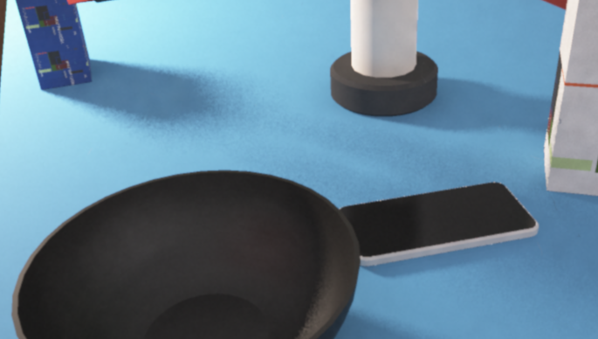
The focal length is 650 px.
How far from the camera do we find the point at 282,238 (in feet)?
1.495

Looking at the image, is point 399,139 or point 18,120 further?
point 18,120

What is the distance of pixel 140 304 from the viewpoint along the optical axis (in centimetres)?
44.0

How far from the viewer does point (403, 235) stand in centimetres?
48.5

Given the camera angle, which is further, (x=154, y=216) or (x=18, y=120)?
(x=18, y=120)

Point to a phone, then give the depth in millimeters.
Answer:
[438, 222], 497 millimeters

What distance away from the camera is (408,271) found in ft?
1.520

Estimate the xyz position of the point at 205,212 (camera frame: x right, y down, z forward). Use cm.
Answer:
(-6.7, 3.1, 47.2)

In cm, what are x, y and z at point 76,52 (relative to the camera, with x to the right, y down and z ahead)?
(-25.9, -13.6, 76.5)

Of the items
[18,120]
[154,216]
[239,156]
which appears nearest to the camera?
[154,216]

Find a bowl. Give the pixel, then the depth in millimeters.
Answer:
(190, 280), 459 millimeters

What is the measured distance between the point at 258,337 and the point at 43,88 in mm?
498

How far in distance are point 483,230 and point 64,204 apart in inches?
13.72

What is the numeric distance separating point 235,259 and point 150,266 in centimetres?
5.9

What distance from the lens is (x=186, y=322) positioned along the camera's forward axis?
0.428 metres

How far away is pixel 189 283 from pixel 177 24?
0.584m

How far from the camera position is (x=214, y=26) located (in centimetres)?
93.8

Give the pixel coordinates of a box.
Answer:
[52, 29]

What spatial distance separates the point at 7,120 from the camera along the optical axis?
2.334 feet

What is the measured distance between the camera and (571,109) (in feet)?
1.626
